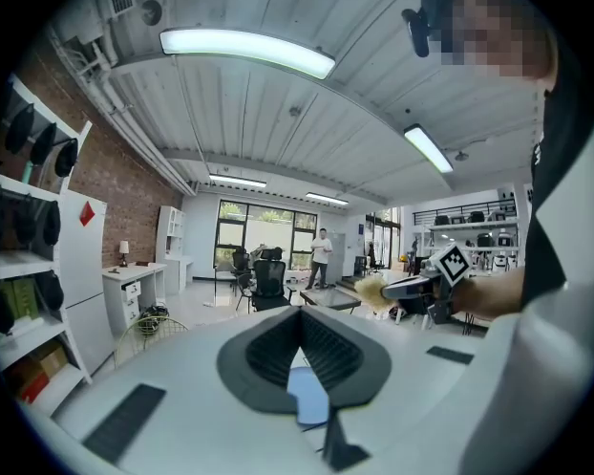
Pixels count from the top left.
From where this photo was taken, how far away is the point at (193, 157), in m?

roughly 2.2 meters

Could you check if the point at (188, 138) is closer to the camera than 3.1 meters? Yes or no?

yes

Checking: how far is the point at (389, 232) from my camera right now, in m?

roughly 5.3 meters

What's the distance to the point at (214, 314) from the camera position, in m?

roughly 2.1 meters

The point at (324, 148) is it farther from camera than the point at (316, 295)? Yes or no?

yes

What's the range from the camera to the point at (346, 231), in m?

roughly 5.5 meters

